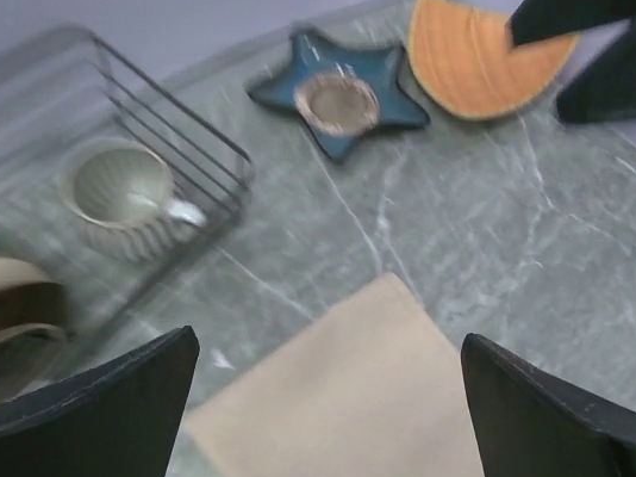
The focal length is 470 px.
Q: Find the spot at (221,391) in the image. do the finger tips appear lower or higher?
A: The finger tips are higher in the image.
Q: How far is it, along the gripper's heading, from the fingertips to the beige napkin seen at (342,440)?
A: Estimated 83 millimeters.
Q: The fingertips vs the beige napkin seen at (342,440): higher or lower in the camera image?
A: In the camera image, the fingertips appear higher than the beige napkin seen at (342,440).
